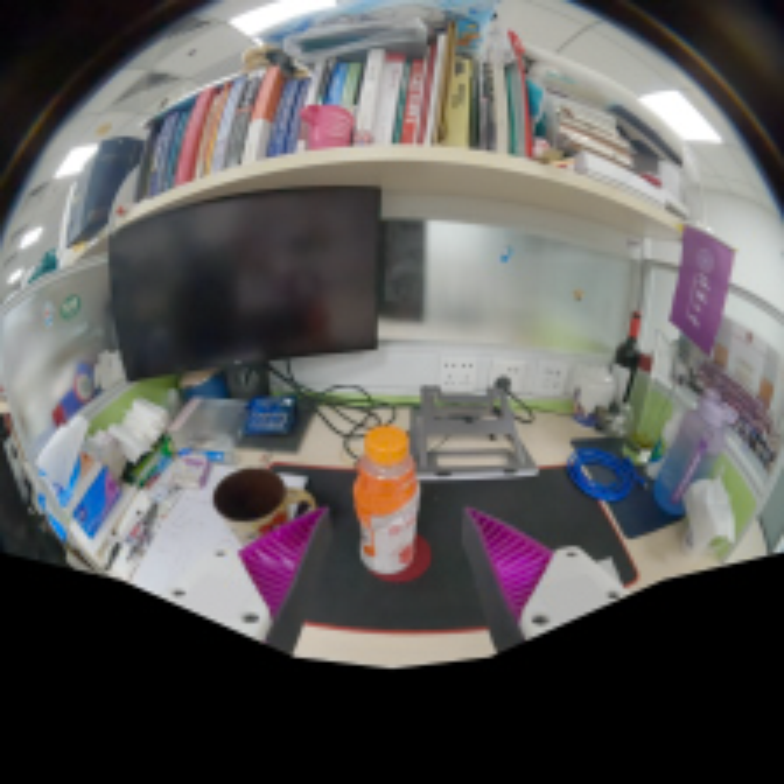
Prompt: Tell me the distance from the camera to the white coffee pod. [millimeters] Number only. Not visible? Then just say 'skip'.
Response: skip

Prompt: Find the small red coaster. Give the pixel, then the depth in millimeters. Not visible? Then just say 'skip'.
Response: 421,561, 341 millimeters

Prompt: Find a dark screen. Give the pixel, then the depth in millimeters. Not visible? Then just say 'skip'.
Response: 243,278, 472 millimeters

Prompt: Point to a shelf. Not visible? Then just say 'skip'.
Response: 386,169

Prompt: Let me know the depth of the desk located at 526,449. [millimeters] Number only. Not visible? Then just say 'skip'.
Response: 545

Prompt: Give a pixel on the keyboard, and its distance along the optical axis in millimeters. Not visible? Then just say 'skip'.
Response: skip

